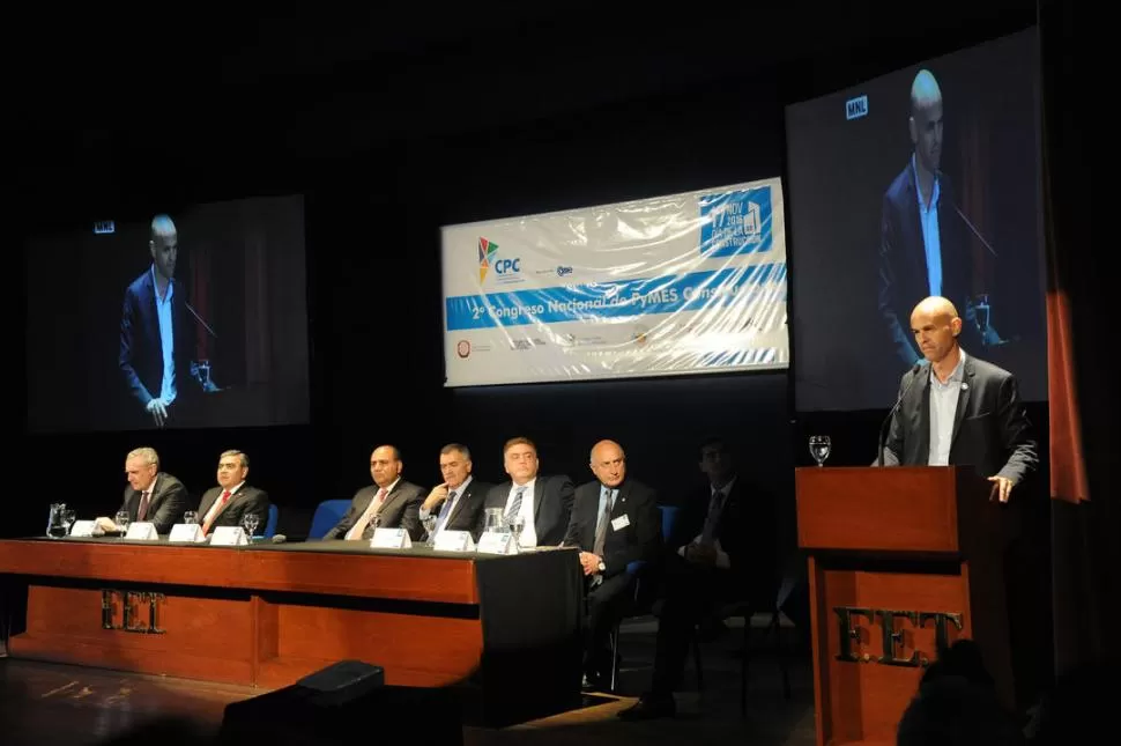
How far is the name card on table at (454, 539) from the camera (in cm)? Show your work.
Opposite edges: (433, 541), (474, 542)
Real size ≈ 16.6 cm
Size in pixels = √((474 - 433)² + (542 - 541)²) = 41 px
Focal length ≈ 1090 px
Depth = focal length · real size / size in pixels = 1090 · 16.6 / 41 = 441.3 cm
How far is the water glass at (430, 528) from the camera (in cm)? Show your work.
Opposite edges: (428, 513), (431, 547)
Real size ≈ 14.6 cm
Size in pixels = √((431 - 428)² + (547 - 513)²) = 34 px
Depth = focal length · real size / size in pixels = 1090 · 14.6 / 34 = 468.1 cm
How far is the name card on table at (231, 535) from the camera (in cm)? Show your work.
Opposite edges: (208, 537), (249, 537)
Real size ≈ 18.8 cm
Size in pixels = 249 - 208 = 41 px
Depth = focal length · real size / size in pixels = 1090 · 18.8 / 41 = 499.8 cm
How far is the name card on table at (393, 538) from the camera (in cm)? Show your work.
Opposite edges: (370, 540), (411, 541)
Real size ≈ 17.7 cm
Size in pixels = √((411 - 370)² + (541 - 540)²) = 41 px
Depth = focal length · real size / size in pixels = 1090 · 17.7 / 41 = 470.6 cm
